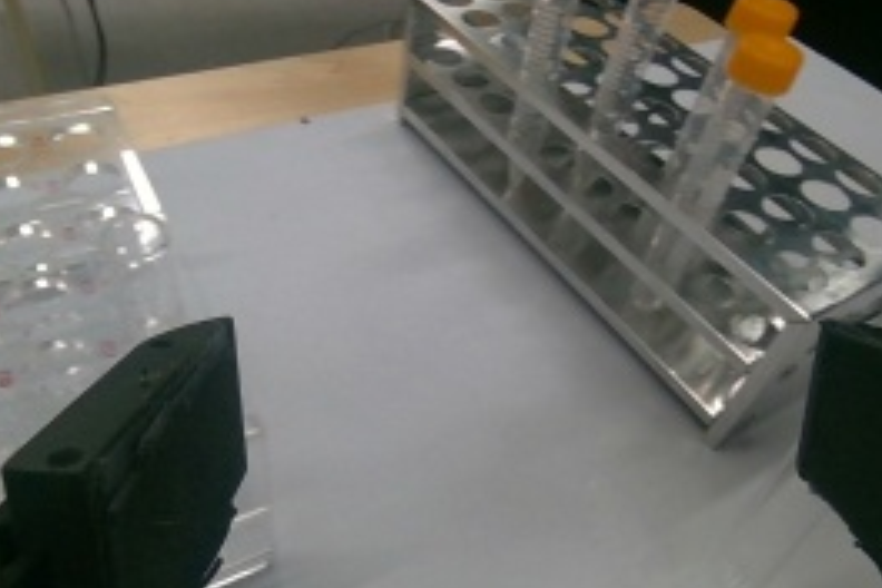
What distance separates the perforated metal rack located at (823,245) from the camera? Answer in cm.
Roughly 25.1 cm.
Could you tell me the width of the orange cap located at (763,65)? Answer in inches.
0.8 in
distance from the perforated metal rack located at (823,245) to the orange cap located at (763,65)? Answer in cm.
My estimate is 6.8 cm.
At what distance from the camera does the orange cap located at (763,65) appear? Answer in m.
It's roughly 0.222 m from the lens.
